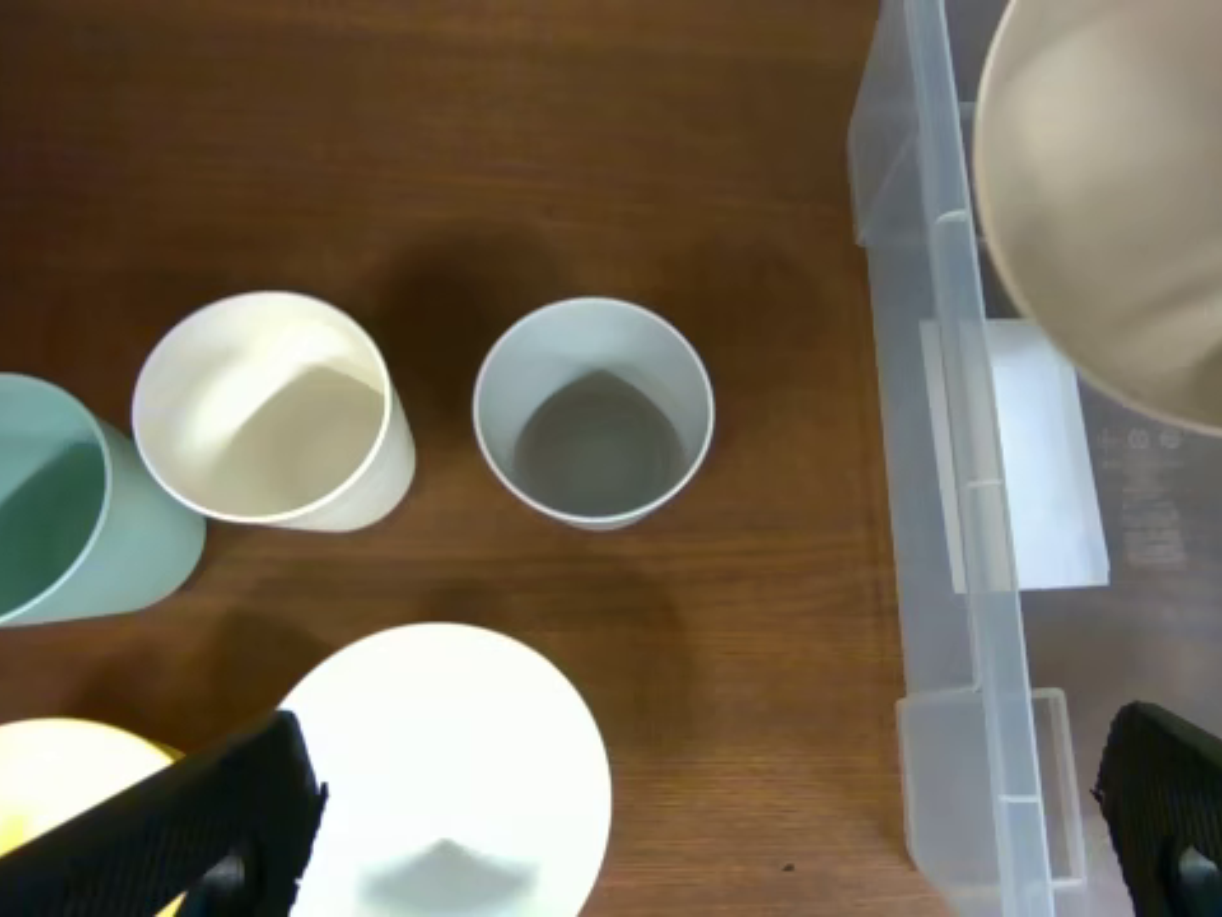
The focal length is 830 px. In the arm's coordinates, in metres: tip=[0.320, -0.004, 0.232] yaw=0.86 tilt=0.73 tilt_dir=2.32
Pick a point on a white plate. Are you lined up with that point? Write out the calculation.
White plate: pixel (456, 752)
Where the gripper would land, going straight down: (654, 707)
Offset right in the picture ≈ -0.074 m
Offset up in the picture ≈ -0.017 m
Picture right, in the arm's axes = (cos(yaw), sin(yaw)) = (cos(0.86), sin(0.86)) = (0.652, 0.758)
Picture up, in the arm's axes = (-sin(yaw), cos(yaw)) = (-0.758, 0.652)
Move = offset right × picture right + offset up × picture up = -0.074 × (0.652, 0.758) + (-0.017) × (-0.758, 0.652) = (-0.035, -0.067) m
Goal = tip + move = (0.320, -0.004) + (-0.035, -0.067) = (0.285, -0.071) m
Length of the move = √((-0.035)² + (-0.067)²) = 0.076 m
Lined up (within 0.02 m)? 0.076 ≥ 0.02, so no
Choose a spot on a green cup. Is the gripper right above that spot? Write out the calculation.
Green cup: pixel (49, 536)
Where the gripper would land, going straight down: (654, 707)
Offset right in the picture ≈ -0.230 m
Offset up in the picture ≈ 0.060 m
Picture right, in the arm's axes = (cos(yaw), sin(yaw)) = (cos(0.86), sin(0.86)) = (0.652, 0.758)
Picture up, in the arm's axes = (-sin(yaw), cos(yaw)) = (-0.758, 0.652)
Move = offset right × picture right + offset up × picture up = -0.230 × (0.652, 0.758) + 0.060 × (-0.758, 0.652) = (-0.195, -0.135) m
Goal = tip + move = (0.320, -0.004) + (-0.195, -0.135) = (0.125, -0.139) m
Length of the move = √((-0.195)² + (-0.135)²) = 0.237 m
Lined up (within 0.02 m)? 0.237 ≥ 0.02, so no
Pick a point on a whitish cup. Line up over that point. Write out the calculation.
Whitish cup: pixel (271, 429)
Where the gripper would land, going straight down: (654, 707)
Offset right in the picture ≈ -0.153 m
Offset up in the picture ≈ 0.104 m
Picture right, in the arm's axes = (cos(yaw), sin(yaw)) = (cos(0.86), sin(0.86)) = (0.652, 0.758)
Picture up, in the arm's axes = (-sin(yaw), cos(yaw)) = (-0.758, 0.652)
Move = offset right × picture right + offset up × picture up = -0.153 × (0.652, 0.758) + 0.104 × (-0.758, 0.652) = (-0.179, -0.048) m
Goal = tip + move = (0.320, -0.004) + (-0.179, -0.048) = (0.141, -0.052) m
Length of the move = √((-0.179)² + (-0.048)²) = 0.185 m
Lined up before moving (within 0.02 m)? 0.185 ≥ 0.02, so no
